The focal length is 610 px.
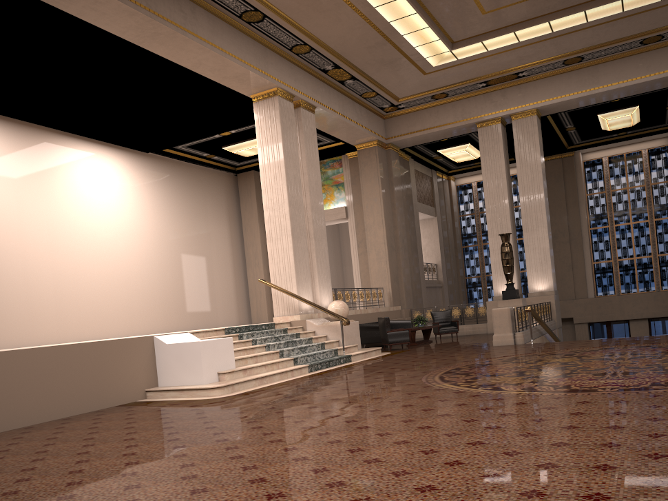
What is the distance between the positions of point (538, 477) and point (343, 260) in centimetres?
2577

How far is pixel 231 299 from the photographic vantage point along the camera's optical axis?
2096 cm

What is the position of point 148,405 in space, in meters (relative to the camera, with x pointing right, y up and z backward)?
(-2.61, -2.17, -8.34)

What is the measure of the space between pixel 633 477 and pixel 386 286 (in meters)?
16.1

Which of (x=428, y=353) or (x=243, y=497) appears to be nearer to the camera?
(x=243, y=497)

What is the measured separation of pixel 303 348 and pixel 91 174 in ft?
27.4

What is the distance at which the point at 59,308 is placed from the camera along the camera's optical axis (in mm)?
14865

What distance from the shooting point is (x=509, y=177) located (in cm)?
1878

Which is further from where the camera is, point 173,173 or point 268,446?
point 173,173

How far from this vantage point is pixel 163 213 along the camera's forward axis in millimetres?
18668

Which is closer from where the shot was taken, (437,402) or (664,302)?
(437,402)

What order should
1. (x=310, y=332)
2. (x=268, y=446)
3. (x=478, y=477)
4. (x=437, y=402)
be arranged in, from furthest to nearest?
(x=310, y=332) → (x=437, y=402) → (x=268, y=446) → (x=478, y=477)

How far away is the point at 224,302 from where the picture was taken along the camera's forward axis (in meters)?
20.6

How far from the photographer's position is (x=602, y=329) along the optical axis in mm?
23092

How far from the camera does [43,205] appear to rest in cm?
1499

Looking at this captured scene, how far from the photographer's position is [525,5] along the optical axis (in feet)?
46.5

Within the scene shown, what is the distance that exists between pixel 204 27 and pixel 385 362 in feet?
24.0

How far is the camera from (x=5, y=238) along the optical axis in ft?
45.7

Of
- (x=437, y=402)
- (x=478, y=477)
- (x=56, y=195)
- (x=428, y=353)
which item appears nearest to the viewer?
(x=478, y=477)

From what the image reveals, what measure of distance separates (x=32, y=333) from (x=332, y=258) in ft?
51.8

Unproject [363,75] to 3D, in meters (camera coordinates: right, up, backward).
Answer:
(0.80, 4.61, -16.73)

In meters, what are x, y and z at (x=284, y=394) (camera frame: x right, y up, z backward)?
(-0.67, -1.95, -8.08)

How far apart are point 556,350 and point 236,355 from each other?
5.66 meters
